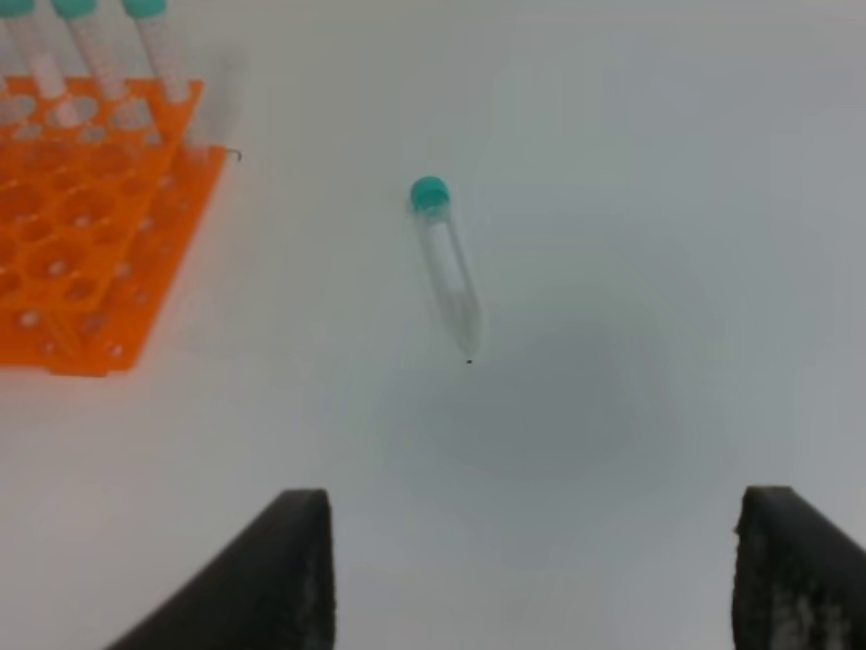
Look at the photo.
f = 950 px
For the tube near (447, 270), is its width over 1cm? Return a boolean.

True

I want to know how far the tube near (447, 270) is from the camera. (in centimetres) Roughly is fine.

It's about 51cm away.

